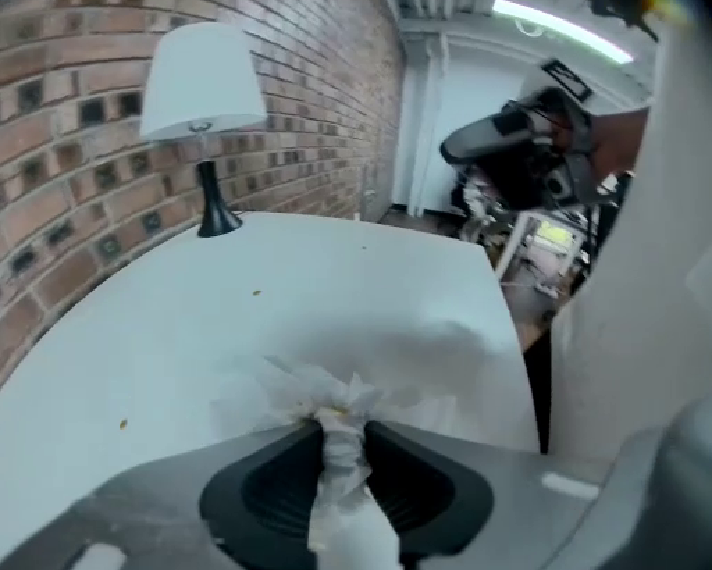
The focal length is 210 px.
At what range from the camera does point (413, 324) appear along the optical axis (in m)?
0.190

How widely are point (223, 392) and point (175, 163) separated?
0.495 metres

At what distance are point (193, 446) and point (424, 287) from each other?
0.258m

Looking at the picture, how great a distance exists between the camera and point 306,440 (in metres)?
0.073

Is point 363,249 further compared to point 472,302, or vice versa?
point 363,249

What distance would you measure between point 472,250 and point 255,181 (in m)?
0.610

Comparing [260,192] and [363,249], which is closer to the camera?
[363,249]

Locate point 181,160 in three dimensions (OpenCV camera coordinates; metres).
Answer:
(-0.364, -0.285, 0.344)

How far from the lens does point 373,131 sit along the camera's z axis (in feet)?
5.200

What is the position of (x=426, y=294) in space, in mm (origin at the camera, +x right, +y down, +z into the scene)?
(78, 9, 231)

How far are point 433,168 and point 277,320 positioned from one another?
10.679 feet

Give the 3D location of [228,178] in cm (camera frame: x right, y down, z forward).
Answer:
(-33.0, -29.5, 48.6)

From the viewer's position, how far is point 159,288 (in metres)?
0.216

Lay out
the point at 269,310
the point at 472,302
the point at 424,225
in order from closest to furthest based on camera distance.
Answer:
the point at 269,310
the point at 472,302
the point at 424,225

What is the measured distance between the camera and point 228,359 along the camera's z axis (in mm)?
143

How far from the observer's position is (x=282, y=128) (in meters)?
0.630

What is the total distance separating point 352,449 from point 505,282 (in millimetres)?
2323

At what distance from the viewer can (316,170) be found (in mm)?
914

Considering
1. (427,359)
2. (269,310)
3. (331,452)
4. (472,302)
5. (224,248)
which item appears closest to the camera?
(331,452)

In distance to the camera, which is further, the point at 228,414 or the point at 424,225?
the point at 424,225

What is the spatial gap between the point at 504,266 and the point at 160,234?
6.040ft

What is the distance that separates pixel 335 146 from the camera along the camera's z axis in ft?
3.407

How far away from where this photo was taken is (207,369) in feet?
0.437
